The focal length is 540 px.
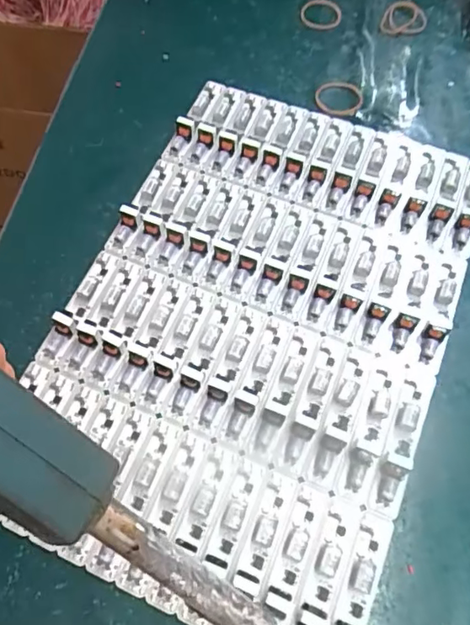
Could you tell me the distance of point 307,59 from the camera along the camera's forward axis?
0.381m

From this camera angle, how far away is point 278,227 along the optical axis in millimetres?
319

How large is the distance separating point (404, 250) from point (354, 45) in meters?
0.174

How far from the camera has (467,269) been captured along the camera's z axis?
1.010 ft

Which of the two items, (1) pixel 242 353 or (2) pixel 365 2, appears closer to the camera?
(1) pixel 242 353

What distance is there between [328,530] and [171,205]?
0.647ft

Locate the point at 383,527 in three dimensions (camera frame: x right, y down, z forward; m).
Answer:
(0.066, 0.097, 0.250)

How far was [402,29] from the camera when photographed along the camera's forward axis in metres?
0.397

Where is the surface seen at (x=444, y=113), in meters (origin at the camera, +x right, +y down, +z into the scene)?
(0.138, -0.132, 0.366)

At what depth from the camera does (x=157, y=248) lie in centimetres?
31.2

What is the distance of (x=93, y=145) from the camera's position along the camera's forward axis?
1.144 ft

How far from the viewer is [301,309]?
29.7 cm

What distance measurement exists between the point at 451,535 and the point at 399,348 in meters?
0.089

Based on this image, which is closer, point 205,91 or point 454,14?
point 205,91

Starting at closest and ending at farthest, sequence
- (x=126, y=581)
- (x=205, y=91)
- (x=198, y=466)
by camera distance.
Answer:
(x=126, y=581) < (x=198, y=466) < (x=205, y=91)

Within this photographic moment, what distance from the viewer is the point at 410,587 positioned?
0.242m

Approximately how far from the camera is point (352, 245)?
0.314 meters

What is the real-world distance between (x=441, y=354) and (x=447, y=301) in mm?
30

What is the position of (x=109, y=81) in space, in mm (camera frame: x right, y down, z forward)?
(-88, -163, 374)

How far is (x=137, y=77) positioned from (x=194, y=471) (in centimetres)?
27.2

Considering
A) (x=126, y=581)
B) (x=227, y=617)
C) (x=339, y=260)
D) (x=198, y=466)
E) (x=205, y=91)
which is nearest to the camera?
(x=227, y=617)

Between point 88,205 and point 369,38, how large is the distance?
0.237 metres

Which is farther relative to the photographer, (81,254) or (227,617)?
(81,254)
